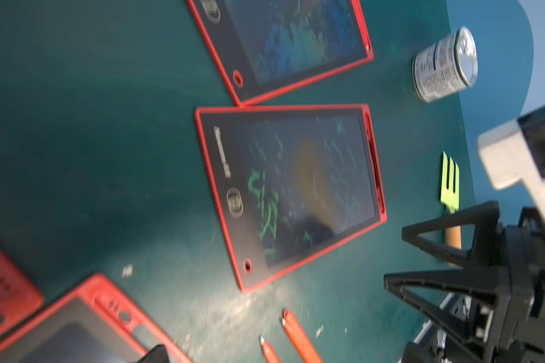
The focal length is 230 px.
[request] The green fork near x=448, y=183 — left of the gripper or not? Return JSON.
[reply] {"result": false}
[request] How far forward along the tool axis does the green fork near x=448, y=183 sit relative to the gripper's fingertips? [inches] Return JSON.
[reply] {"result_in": 13.2}
